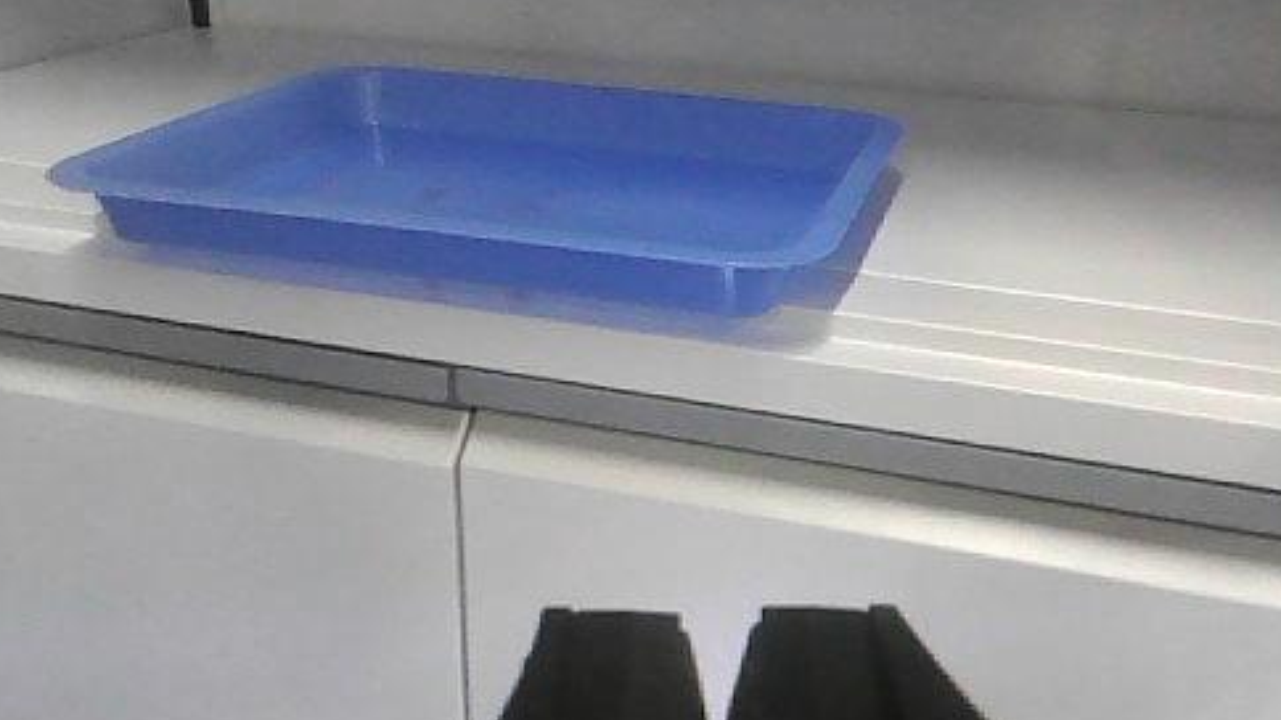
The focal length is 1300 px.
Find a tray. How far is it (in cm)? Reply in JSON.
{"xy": [469, 176], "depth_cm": 65.3}
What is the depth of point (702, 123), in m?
0.694
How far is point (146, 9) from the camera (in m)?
0.964
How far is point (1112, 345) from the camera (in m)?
0.494
